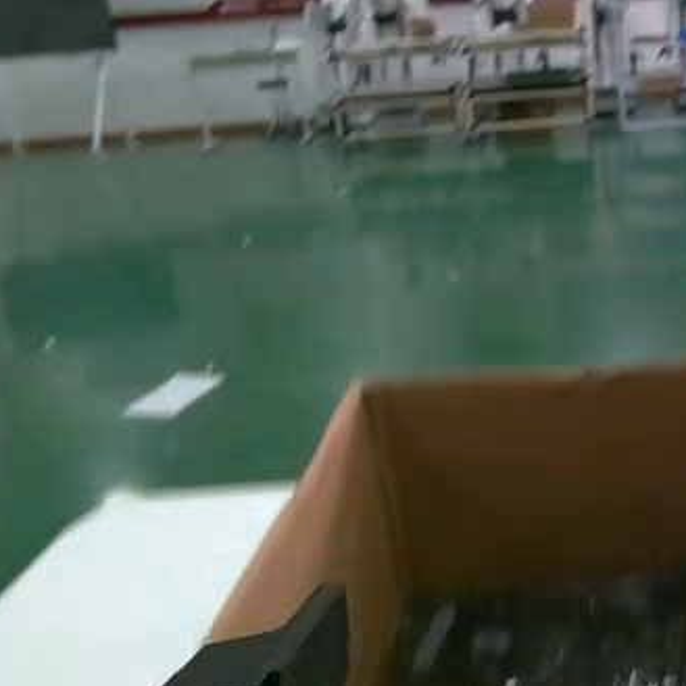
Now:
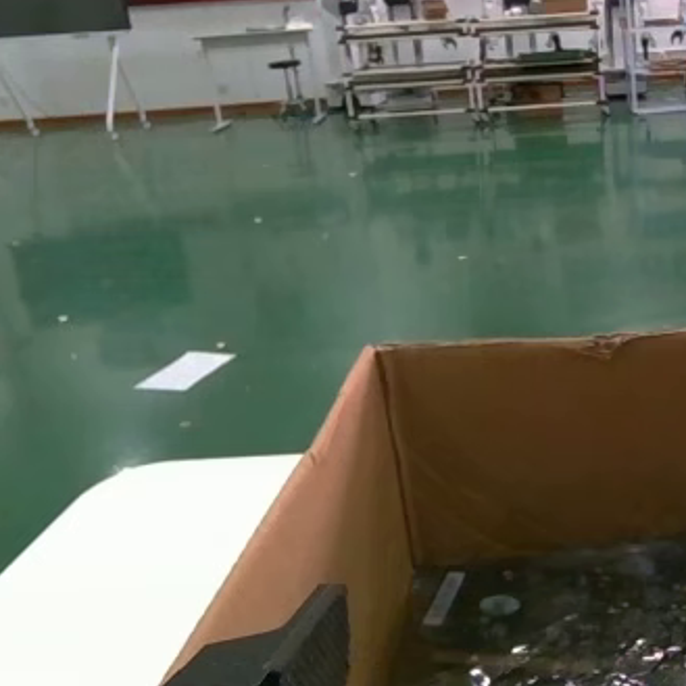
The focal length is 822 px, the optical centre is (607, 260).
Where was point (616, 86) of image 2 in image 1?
[604, 103]
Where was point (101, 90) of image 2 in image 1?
[88, 112]
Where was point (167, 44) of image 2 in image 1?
[155, 65]
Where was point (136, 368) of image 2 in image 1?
[123, 392]
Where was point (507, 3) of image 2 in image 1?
[495, 21]
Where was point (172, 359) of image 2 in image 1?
[159, 383]
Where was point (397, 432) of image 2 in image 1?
[386, 467]
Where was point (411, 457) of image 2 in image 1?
[401, 492]
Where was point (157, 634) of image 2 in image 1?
[142, 678]
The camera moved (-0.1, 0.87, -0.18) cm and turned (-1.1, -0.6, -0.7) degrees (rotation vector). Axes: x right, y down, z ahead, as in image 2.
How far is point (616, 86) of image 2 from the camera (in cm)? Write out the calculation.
In image 1: (604, 103)
Lens distortion: small
Without the rotation = (604, 103) rotated by (1.1, 0.6, 0.7) degrees = (615, 87)
Parallax in x = 615 - 616 = -1 px, too small to triangulate
Estimated depth ≈ 679.6 cm
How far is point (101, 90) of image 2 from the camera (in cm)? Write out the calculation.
In image 1: (88, 112)
Lens distortion: too large to triangulate
Estimated depth ≈ 653.7 cm
